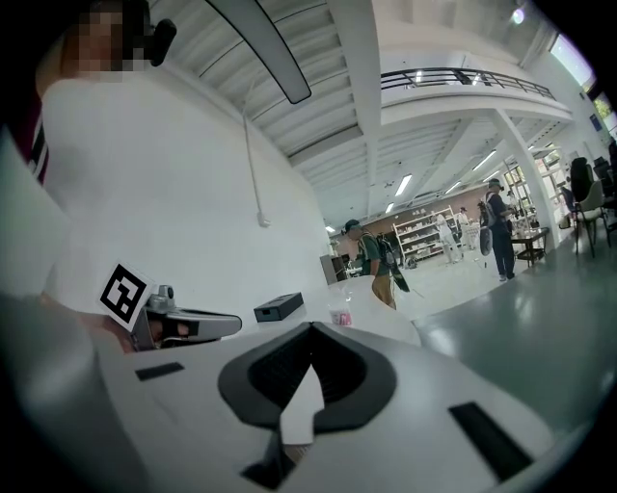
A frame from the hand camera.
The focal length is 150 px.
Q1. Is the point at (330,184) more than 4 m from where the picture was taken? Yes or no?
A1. No

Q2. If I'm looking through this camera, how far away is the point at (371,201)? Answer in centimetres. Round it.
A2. 454 cm

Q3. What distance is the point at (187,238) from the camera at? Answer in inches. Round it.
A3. 18 in

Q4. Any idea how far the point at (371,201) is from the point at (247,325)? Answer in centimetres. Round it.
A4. 498 cm

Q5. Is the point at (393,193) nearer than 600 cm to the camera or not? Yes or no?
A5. Yes

